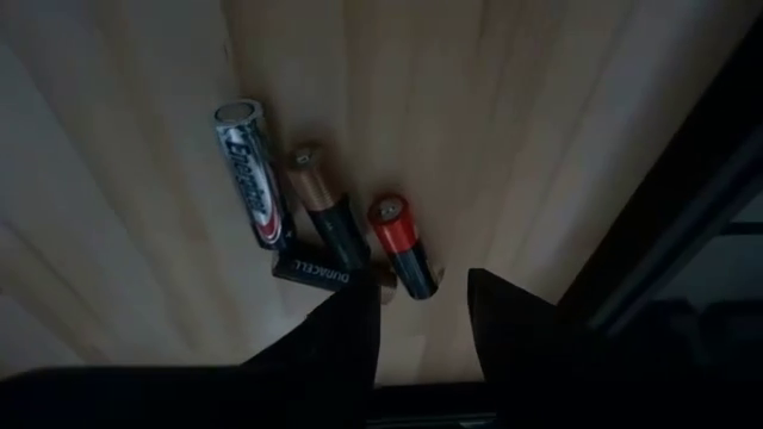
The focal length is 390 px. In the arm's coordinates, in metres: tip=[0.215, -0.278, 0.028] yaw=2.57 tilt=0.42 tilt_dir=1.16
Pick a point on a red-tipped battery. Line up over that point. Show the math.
Red-tipped battery: at (403, 248)
Spot straight below the gripper: (408, 211)
Error right in the image ≈ -0.002 m
Error up in the image ≈ -0.013 m
Image right, in the arm's axes = (cos(yaw), sin(yaw)) = (cos(2.57), sin(2.57)) = (-0.841, 0.541)
Image up, in the arm's axes = (-sin(yaw), cos(yaw)) = (-0.541, -0.841)
Move = error right × image right + error up × image up = -0.002 × (-0.841, 0.541) + (-0.013) × (-0.541, -0.841) = (0.009, 0.010) m
New position = tip + move = (0.215, -0.278) + (0.009, 0.010) = (0.224, -0.268) m
Distance to move = √(0.009² + 0.010²) = 0.013 m
Lined up before the move (within 0.02 m)? 0.013 < 0.02, so yes
